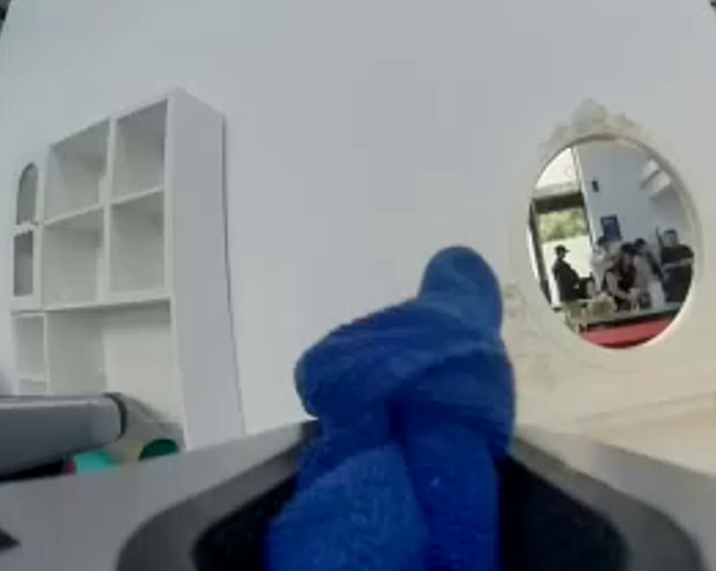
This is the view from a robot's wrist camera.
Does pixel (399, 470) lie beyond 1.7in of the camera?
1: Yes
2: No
1
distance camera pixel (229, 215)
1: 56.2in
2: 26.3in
1
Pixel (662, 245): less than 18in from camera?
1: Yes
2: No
2
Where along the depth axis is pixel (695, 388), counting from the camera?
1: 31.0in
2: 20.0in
1
